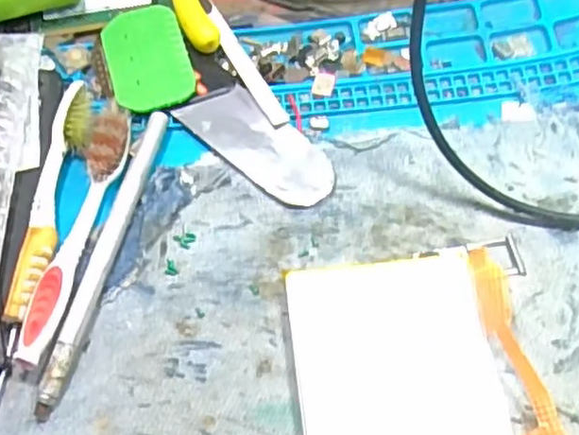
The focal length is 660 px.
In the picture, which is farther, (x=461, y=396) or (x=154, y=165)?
(x=154, y=165)

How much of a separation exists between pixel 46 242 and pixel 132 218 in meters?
0.033

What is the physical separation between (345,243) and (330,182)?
1.03 inches

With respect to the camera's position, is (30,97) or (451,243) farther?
(30,97)

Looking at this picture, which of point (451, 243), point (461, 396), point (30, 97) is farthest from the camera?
point (30, 97)

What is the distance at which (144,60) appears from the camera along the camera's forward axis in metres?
0.286

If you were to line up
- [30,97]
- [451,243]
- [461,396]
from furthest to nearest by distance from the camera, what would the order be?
[30,97], [451,243], [461,396]

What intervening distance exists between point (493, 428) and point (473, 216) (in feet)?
0.264

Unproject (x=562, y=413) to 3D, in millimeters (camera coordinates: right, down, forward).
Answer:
(89, 64, 218)

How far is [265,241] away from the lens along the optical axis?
0.250 meters

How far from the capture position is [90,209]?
10.03 inches

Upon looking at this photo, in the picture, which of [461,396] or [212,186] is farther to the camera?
[212,186]

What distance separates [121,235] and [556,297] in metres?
0.161

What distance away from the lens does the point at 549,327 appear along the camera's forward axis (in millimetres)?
232

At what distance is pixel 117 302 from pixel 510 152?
6.47 inches

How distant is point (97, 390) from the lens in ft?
0.739

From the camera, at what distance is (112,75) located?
0.927 feet

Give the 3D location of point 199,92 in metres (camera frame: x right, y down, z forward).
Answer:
(-0.039, -0.054, 0.281)

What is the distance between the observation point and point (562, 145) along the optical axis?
0.265 meters

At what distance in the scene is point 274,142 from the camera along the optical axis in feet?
0.883

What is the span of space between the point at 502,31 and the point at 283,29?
0.097 m

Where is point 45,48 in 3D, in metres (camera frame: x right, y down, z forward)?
(-0.111, -0.077, 0.296)

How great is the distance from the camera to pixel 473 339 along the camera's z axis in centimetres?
22.7
